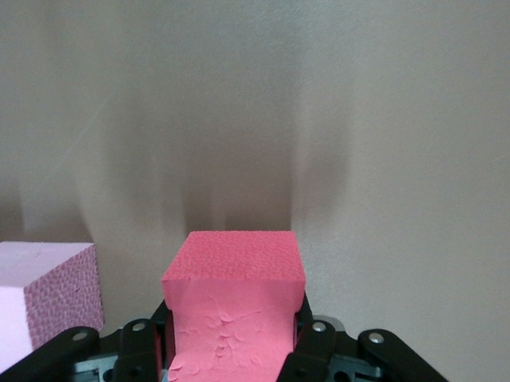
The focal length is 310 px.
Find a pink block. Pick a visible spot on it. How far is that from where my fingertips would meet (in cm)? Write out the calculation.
Where the fingertips would meet: pixel (238, 310), depth ≈ 16.4 cm
Pink block: pixel (234, 282), depth ≈ 12.7 cm
Ahead = object depth − fingertip depth = 12.7 − 16.4 = -3.7 cm
Right of the fingertips ≈ 0.1 cm
Down from the fingertips ≈ -2.6 cm
Straight-line distance = √(ahead² + right² + down²) = √((-3.7)² + 0.1² + (-2.6)²) = 4.5 cm
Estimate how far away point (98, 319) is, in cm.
20.3
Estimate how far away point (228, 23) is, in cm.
17.1
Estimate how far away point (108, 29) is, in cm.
17.4
